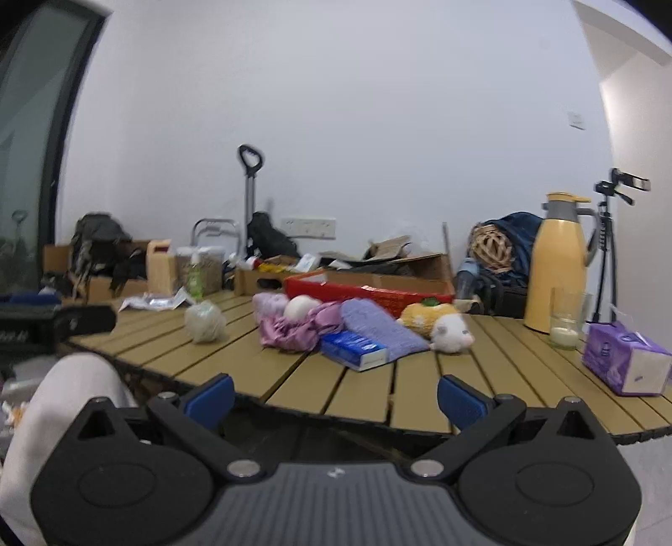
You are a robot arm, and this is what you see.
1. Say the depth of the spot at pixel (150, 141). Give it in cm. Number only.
144.3
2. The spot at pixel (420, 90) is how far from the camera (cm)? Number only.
113.5
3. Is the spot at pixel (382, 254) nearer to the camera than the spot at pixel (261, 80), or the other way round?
spot at pixel (382, 254)
